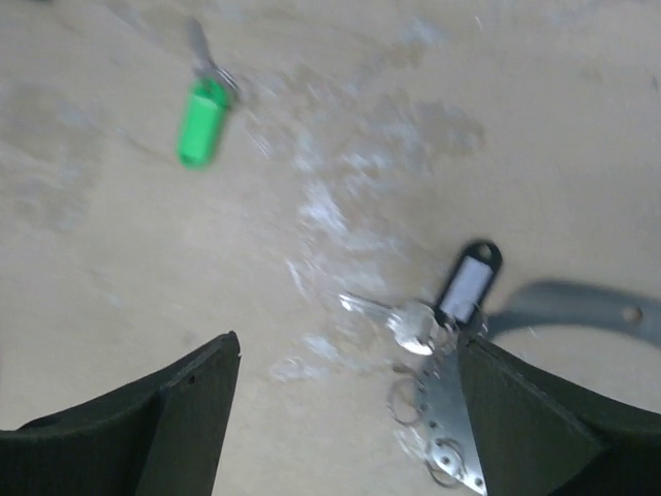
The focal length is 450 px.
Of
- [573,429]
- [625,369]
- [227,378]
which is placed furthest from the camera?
[625,369]

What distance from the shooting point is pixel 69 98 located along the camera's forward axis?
0.273 meters

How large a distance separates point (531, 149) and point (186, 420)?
0.192 meters

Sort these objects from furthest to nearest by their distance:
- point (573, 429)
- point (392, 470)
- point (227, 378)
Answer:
point (392, 470)
point (227, 378)
point (573, 429)

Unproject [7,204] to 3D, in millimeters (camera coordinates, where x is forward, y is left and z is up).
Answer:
(285, 199, 27)

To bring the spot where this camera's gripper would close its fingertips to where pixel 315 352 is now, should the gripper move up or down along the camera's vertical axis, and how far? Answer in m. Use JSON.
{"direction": "down", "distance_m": 0.028}

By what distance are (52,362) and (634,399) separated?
32.6cm

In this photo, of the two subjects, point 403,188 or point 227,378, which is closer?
point 227,378

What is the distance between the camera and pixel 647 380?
20.3 cm

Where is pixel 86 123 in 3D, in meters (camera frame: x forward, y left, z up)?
(0.271, 0.143, 0.073)

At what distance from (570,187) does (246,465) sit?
0.227 metres

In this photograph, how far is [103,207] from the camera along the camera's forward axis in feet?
0.884

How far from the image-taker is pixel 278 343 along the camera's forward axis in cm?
24.6

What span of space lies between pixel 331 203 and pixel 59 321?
7.24 inches

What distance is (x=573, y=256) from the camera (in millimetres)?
210

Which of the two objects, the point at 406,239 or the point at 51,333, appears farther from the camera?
the point at 51,333

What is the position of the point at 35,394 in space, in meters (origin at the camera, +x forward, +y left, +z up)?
(0.285, 0.183, -0.091)

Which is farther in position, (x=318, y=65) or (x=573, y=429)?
(x=318, y=65)

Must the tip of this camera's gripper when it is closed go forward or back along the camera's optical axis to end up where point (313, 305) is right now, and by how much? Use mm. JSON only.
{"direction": "forward", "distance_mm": 93}

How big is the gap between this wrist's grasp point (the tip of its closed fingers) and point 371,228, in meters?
0.094

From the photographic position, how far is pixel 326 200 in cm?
23.8

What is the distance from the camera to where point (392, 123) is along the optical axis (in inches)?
9.00

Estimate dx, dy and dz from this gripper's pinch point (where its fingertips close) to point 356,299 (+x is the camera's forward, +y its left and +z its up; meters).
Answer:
(0.088, -0.008, 0.001)

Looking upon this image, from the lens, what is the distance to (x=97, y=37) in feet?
0.877

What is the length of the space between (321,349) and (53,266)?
17.3 centimetres

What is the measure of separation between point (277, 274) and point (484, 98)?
5.49 inches

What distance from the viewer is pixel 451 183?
222 millimetres
